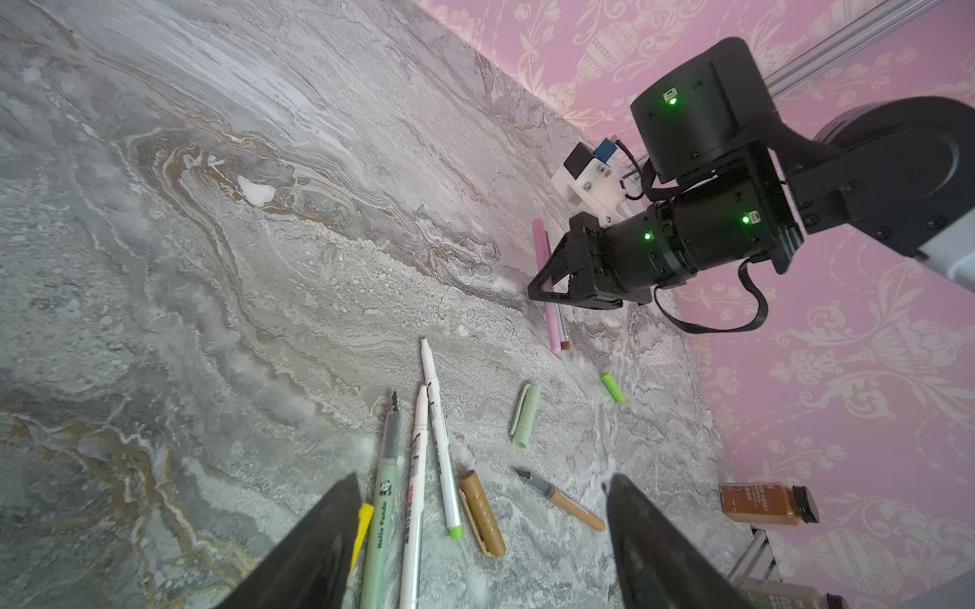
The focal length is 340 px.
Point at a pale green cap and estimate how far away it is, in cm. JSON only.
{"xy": [524, 414], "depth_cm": 30.5}
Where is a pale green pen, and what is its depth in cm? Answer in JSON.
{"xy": [385, 490], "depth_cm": 20.6}
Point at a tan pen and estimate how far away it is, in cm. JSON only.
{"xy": [564, 501], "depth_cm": 30.0}
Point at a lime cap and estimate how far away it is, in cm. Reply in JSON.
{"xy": [613, 387], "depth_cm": 42.1}
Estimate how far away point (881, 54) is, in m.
0.569
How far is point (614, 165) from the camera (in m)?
0.311
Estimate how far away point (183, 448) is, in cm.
16.3
